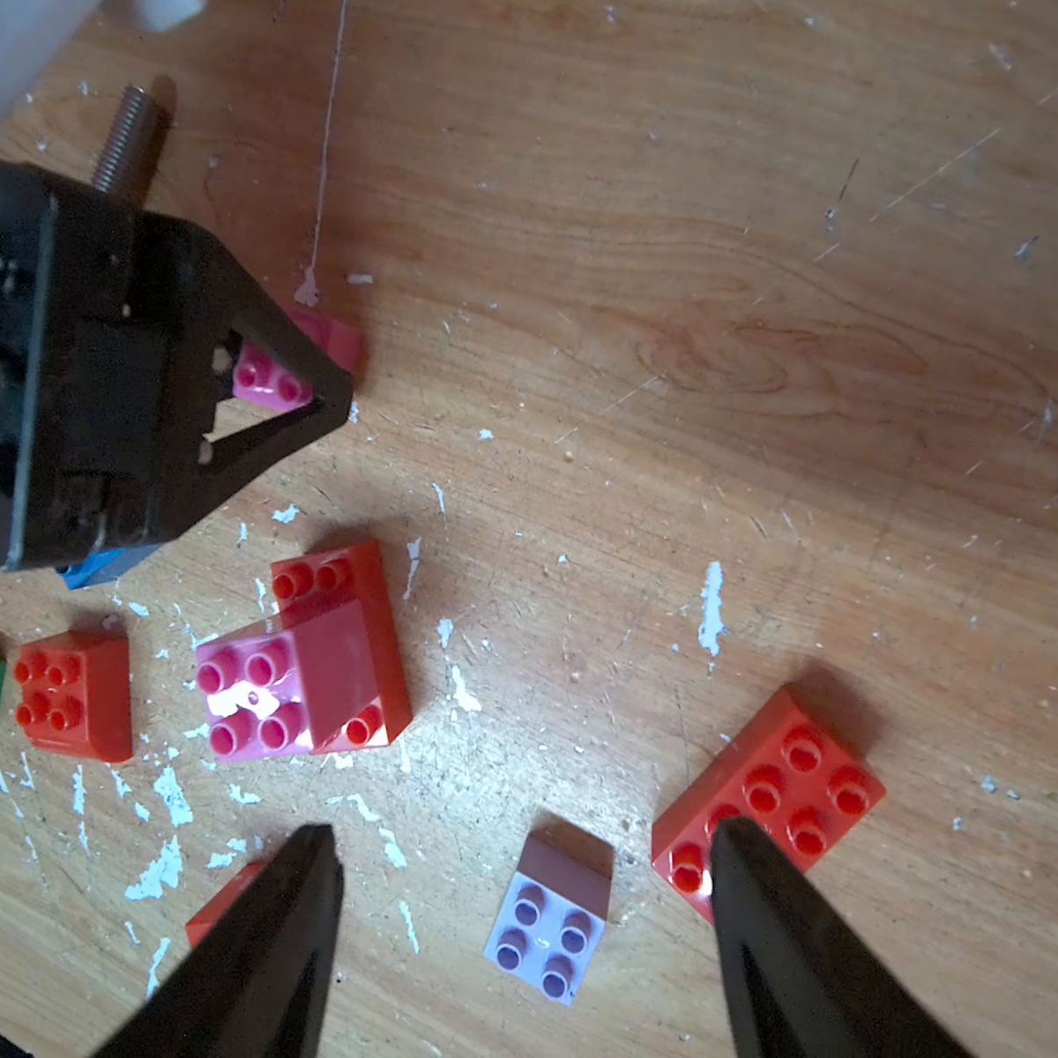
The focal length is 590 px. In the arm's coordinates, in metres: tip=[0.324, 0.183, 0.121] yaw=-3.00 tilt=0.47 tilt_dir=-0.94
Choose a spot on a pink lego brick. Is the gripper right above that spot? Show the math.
Pink lego brick: pixel (286, 685)
Going straight down, the gripper lands at: (602, 662)
Error right in the image ≈ -0.079 m
Error up in the image ≈ 0.004 m
Image right, in the arm's axes = (cos(yaw), sin(yaw)) = (cos(-3.00), sin(-3.00)) = (-0.990, -0.141)
Image up, in the arm's axes = (-sin(yaw), cos(yaw)) = (0.141, -0.990)
Move = error right * image right + error up * image up = -0.079 * (-0.990, -0.141) + 0.004 * (0.141, -0.990) = (0.079, 0.007) m
Target = tip + move = (0.324, 0.183) + (0.079, 0.007) = (0.403, 0.190) m
Distance to move = sqrt(0.079^2 + 0.007^2) = 0.079 m
Lined up (within 0.02 m)? 0.079 >= 0.02, so no
